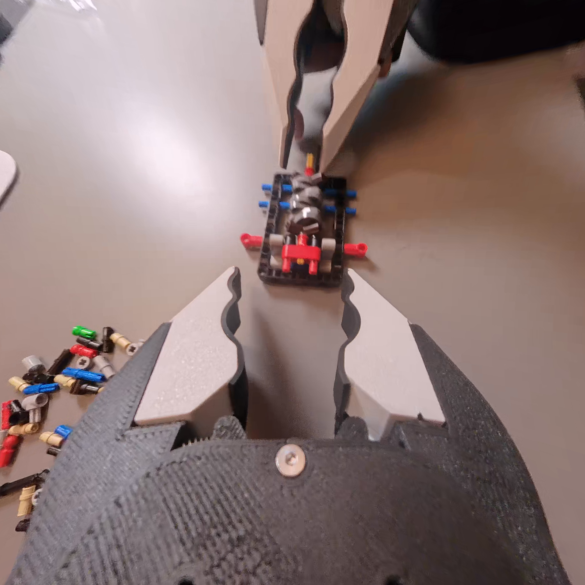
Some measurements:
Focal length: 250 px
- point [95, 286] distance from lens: 0.171 m.
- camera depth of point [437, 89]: 0.226 m.
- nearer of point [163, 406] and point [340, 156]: Point [163, 406].
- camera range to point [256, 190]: 0.195 m.
